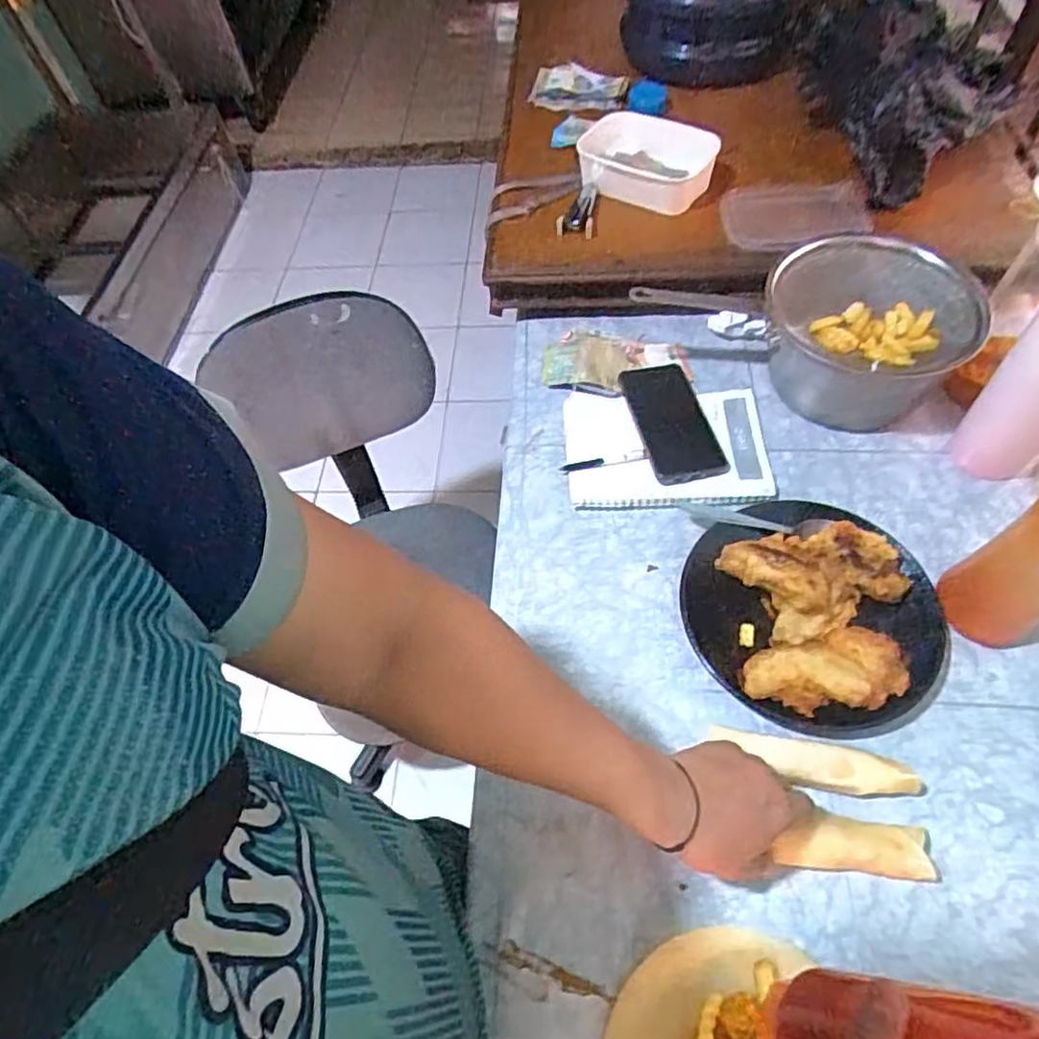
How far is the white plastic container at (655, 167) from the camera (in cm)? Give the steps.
Edge pixels: (578, 139), (710, 181)
Real size across the view: about 17.3 cm
Size in the image = sqrt((710 - 578)^2 + (181 - 139)^2) = 139 px
Focal length: about 660 px
Depth = focal length * real size / size in the image = 660 * 17.3 / 139 = 82.1 cm
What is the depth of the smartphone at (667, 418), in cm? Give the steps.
Edge pixels: (643, 368), (697, 480)
Real size across the view: about 13.9 cm
Size in the image = sqrt((697 - 643)^2 + (480 - 368)^2) = 124 px
Depth = focal length * real size / size in the image = 660 * 13.9 / 124 = 74.0 cm
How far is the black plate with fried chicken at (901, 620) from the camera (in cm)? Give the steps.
Edge pixels: (680, 618), (945, 618)
Real size across the view: about 23.6 cm
Size in the image = 945 - 680 = 265 px
Depth = focal length * real size / size in the image = 660 * 23.6 / 265 = 58.8 cm
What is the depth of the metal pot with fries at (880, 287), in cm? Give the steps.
Edge pixels: (768, 332), (989, 332)
Real size across the view: about 24.0 cm
Size in the image = 989 - 768 = 221 px
Depth = focal length * real size / size in the image = 660 * 24.0 / 221 = 71.7 cm
